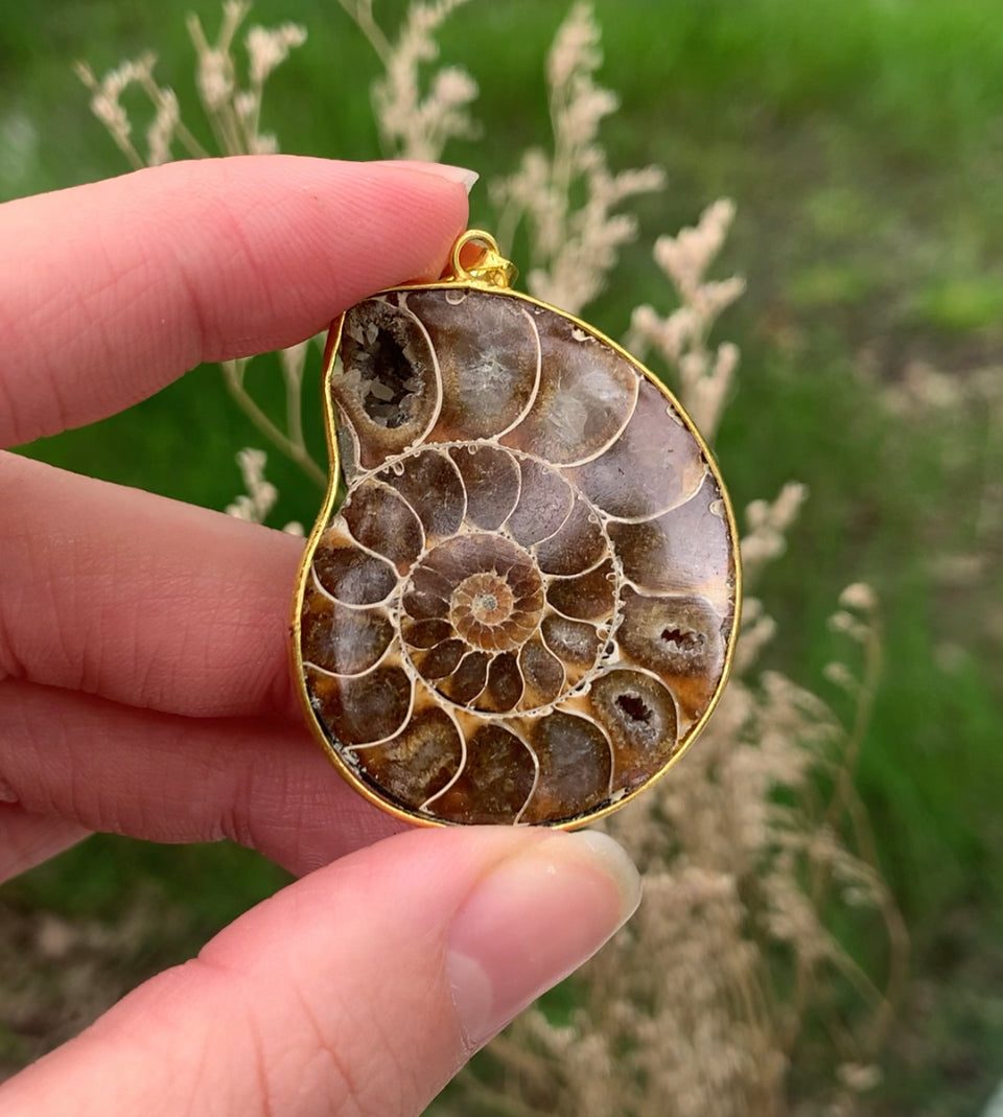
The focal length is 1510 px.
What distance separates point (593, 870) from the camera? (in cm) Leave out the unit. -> 9.2
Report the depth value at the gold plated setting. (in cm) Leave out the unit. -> 10.3
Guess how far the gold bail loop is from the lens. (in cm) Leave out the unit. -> 10.8
